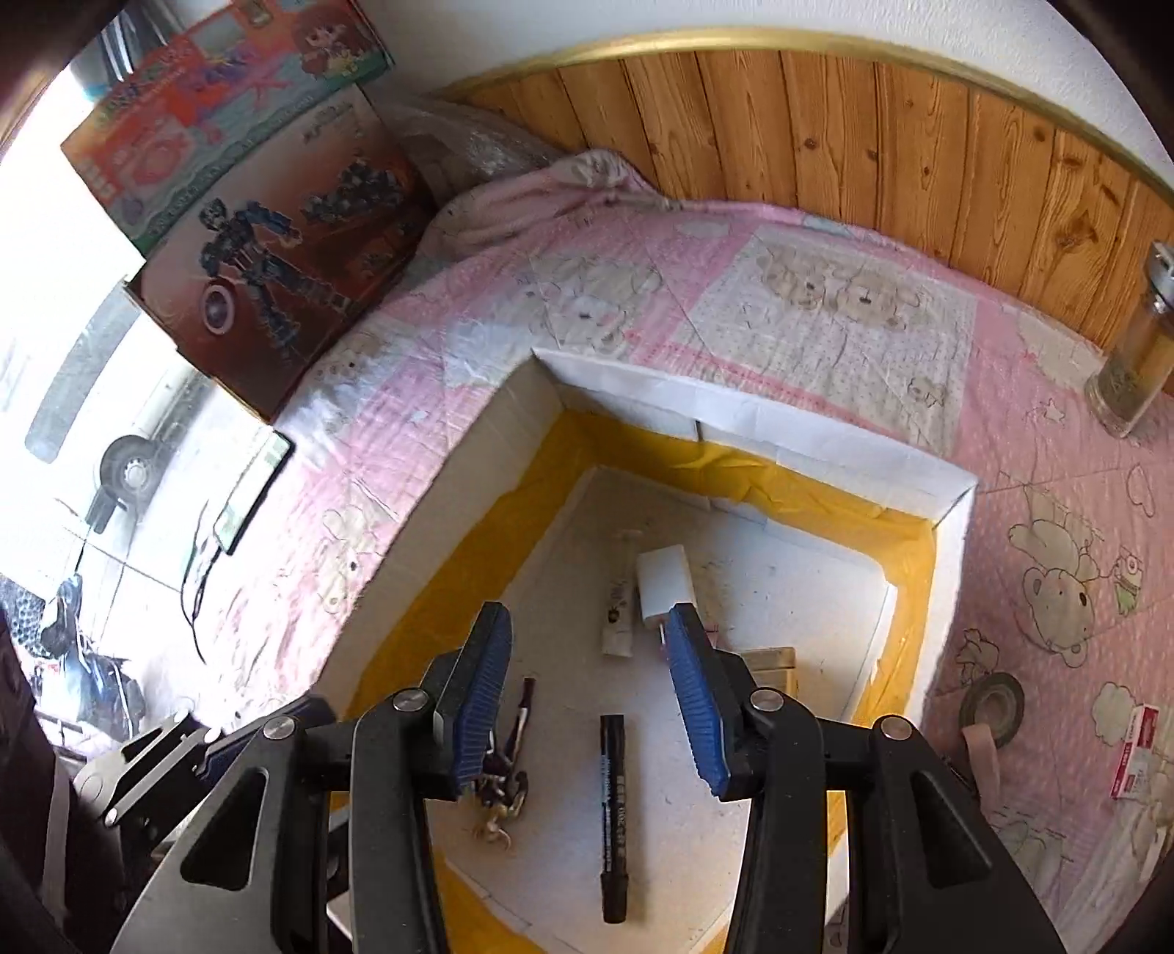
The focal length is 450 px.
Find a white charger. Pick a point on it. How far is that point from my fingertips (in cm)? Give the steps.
Where the fingertips would meet: at (590, 621), depth ≈ 12.9 cm
White charger: at (665, 584), depth ≈ 24.7 cm
Forward = object depth - fingertip depth = 24.7 - 12.9 = 11.8 cm
Right of the fingertips ≈ 4.3 cm
Down from the fingertips ≈ 1.2 cm
Distance = √(forward² + right² + down²) = √(11.8² + 4.3² + 1.2²) = 12.6 cm
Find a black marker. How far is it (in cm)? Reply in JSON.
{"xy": [613, 815], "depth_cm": 20.1}
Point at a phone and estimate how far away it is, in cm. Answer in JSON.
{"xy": [246, 489], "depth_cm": 48.8}
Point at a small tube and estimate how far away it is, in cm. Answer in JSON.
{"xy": [621, 602], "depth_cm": 26.3}
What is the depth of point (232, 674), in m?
0.350
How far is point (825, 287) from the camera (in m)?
0.343
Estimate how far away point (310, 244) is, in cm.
47.7
